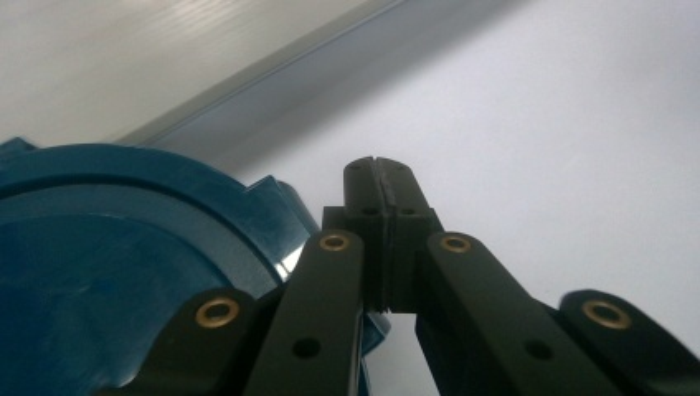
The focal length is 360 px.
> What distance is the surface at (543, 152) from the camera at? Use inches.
7.0
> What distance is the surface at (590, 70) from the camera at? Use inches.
7.8
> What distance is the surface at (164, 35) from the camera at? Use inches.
7.2
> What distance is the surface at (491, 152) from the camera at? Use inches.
7.0
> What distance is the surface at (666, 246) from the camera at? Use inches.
6.3
